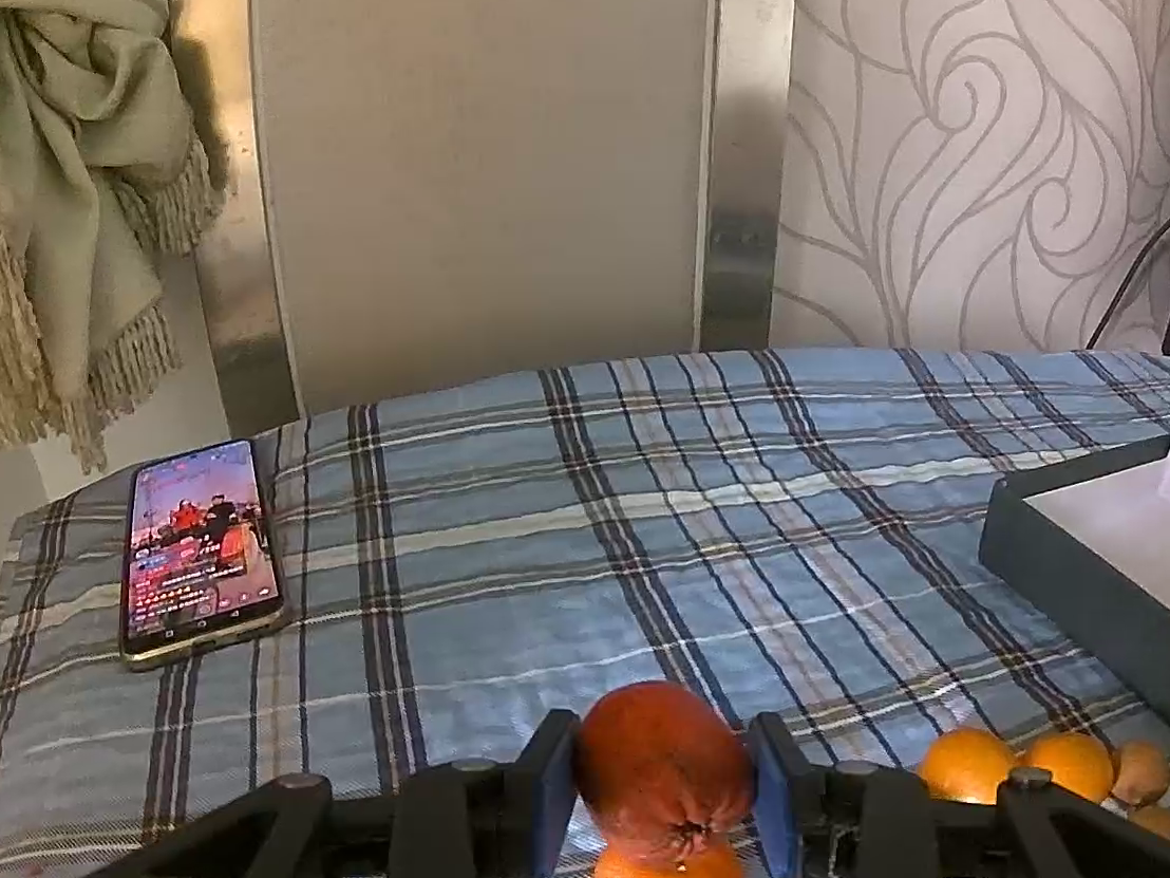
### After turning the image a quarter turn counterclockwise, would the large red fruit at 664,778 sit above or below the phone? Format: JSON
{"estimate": "above"}

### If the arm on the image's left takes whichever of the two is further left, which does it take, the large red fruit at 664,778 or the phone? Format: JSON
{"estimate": "the phone"}

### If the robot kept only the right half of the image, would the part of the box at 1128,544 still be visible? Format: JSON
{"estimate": "yes"}

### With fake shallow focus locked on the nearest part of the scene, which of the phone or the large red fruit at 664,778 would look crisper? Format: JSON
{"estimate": "the large red fruit"}

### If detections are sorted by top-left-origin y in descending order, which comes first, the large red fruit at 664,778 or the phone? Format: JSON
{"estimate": "the large red fruit"}

